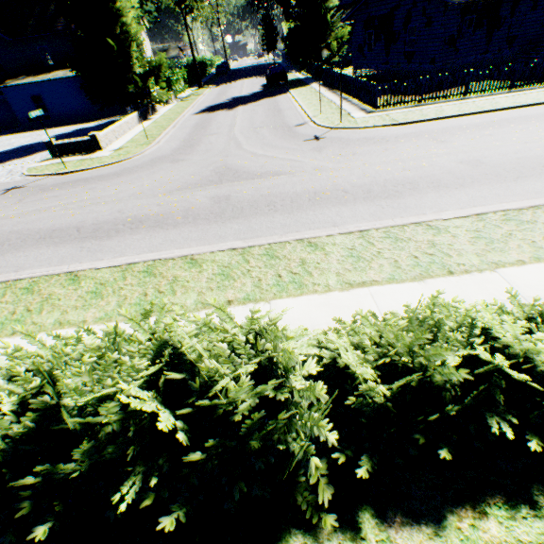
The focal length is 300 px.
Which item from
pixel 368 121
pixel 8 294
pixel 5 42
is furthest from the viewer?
pixel 5 42

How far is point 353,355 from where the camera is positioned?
3.11 m

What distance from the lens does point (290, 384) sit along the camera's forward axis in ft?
9.64

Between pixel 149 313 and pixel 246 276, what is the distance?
236cm

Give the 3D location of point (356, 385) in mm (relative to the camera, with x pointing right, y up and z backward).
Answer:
(953, -1282, -3351)

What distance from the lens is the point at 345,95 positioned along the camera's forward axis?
2157 centimetres

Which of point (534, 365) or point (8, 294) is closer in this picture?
point (534, 365)

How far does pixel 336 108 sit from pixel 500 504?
19919mm

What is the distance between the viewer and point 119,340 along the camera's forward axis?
3.35 m

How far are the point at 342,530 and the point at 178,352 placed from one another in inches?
93.1

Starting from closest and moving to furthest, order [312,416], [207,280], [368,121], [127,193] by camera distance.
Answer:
1. [312,416]
2. [207,280]
3. [127,193]
4. [368,121]

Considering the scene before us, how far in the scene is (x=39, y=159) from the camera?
59.4 feet

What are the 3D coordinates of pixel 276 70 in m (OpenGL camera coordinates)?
(0.48, 20.95, -31.80)

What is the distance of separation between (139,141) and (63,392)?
18361 millimetres

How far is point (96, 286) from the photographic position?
21.4ft

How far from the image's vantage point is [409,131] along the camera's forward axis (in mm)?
12957

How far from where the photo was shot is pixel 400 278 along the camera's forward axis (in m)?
5.39

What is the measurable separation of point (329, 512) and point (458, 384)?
6.08 feet

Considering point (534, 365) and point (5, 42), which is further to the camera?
point (5, 42)

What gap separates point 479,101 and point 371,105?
17.4 ft

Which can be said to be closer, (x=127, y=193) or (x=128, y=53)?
(x=127, y=193)

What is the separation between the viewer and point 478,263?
5.41 metres

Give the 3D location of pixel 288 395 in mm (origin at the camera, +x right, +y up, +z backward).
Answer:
(165, -1209, -2936)
